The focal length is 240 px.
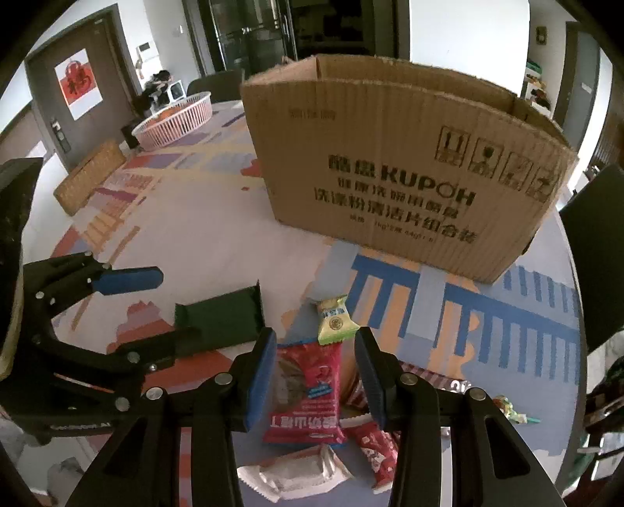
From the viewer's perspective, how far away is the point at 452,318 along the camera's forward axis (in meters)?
0.17

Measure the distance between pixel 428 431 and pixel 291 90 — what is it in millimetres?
173

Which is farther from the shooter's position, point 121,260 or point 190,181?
point 190,181

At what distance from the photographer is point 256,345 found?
10.0 centimetres

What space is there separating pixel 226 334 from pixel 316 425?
9.7cm

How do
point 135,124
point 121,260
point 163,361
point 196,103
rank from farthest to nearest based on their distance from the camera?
point 135,124
point 196,103
point 121,260
point 163,361

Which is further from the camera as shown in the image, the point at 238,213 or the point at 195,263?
the point at 238,213

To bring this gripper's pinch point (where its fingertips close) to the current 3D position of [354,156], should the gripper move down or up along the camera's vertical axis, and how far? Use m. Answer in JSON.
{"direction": "up", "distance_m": 0.109}

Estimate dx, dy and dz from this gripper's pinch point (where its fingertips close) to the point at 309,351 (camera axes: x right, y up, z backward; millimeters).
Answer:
(-6, -21, -31)

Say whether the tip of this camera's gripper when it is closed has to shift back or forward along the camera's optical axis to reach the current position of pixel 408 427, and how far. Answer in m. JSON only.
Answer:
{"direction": "back", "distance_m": 0.075}

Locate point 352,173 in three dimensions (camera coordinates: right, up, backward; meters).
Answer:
(0.025, 0.065, -0.154)

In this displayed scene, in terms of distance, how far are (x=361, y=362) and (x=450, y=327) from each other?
0.11 m

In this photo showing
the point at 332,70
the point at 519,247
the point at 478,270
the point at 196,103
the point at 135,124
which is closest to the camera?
the point at 519,247

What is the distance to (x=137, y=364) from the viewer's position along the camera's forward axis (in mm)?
85

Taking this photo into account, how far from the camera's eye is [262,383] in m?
0.08

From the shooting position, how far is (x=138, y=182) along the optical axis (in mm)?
381

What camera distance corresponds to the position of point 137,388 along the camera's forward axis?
0.08 meters

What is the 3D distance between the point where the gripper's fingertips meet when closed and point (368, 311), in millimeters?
70

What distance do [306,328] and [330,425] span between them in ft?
0.26

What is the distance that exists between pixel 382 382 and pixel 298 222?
0.18m

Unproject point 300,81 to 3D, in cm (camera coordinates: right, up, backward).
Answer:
(-0.9, 10.9, -10.9)

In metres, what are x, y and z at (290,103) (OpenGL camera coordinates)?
(-0.015, 0.104, -0.124)

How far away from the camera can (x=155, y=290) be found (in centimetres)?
21.9

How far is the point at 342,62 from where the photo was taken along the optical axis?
0.19 metres

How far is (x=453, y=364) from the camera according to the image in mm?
151

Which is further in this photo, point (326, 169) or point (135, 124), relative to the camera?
point (135, 124)

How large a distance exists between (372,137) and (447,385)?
17.1cm
